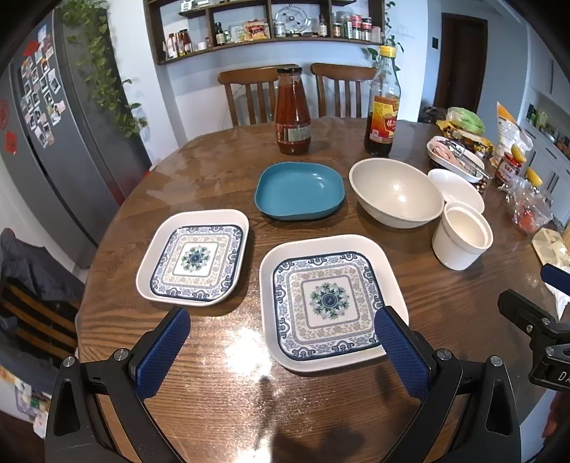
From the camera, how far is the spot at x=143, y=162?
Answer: About 117 cm.
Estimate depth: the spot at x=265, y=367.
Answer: About 19 cm.
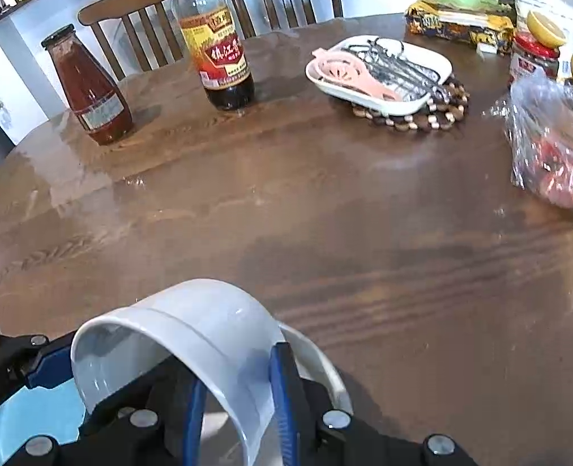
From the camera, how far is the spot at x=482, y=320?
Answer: About 22 cm.
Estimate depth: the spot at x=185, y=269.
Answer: About 29 cm.
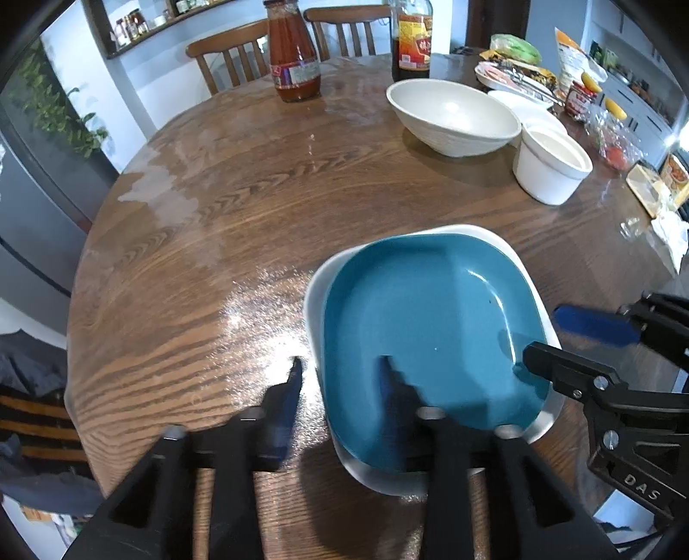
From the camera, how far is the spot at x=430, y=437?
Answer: About 7 cm.
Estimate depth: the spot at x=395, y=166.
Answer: About 23 cm.
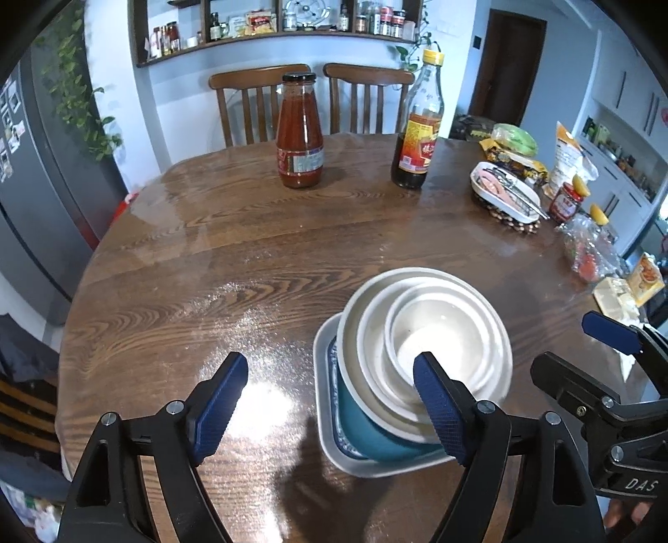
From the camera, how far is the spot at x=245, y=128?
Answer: About 97 cm.
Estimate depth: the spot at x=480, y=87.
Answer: About 213 cm.
